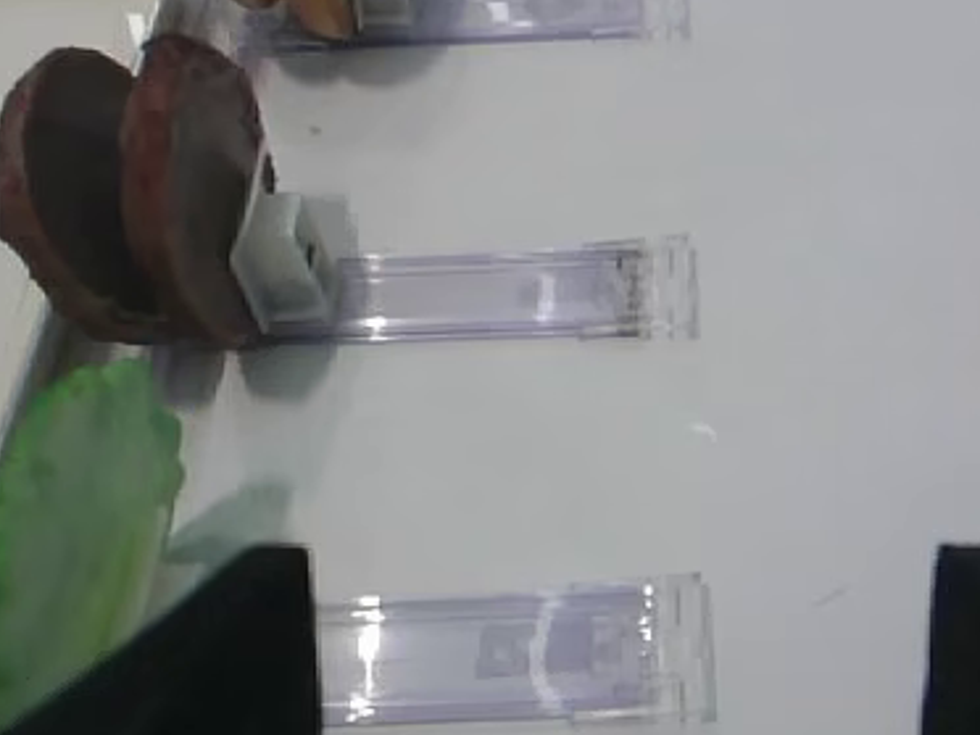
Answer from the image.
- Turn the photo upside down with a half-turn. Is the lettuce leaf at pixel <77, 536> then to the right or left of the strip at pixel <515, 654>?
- Right
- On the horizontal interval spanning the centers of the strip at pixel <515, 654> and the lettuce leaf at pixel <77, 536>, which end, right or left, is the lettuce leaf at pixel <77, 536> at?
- Left
